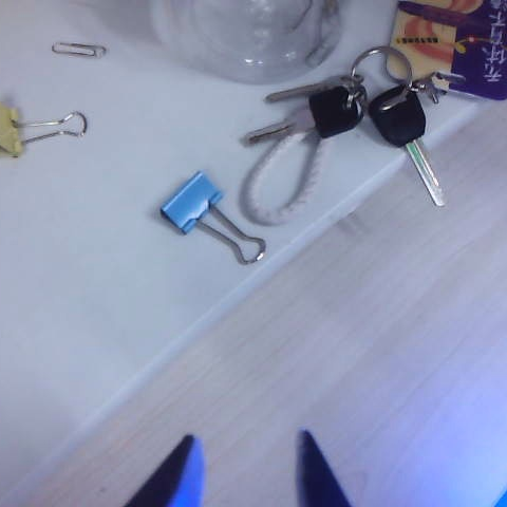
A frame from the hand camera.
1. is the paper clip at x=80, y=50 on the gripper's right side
no
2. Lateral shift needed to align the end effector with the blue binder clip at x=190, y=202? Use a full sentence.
The lateral offset of the blue binder clip at x=190, y=202 from the gripper fingertips is 4.0cm to the left.
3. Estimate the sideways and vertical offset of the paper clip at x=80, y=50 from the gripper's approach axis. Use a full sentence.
The alignment correction needed for the paper clip at x=80, y=50 in the gripper's frame is 10.4cm to the left and 5.1cm up.
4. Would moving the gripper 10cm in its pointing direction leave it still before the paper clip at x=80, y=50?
yes
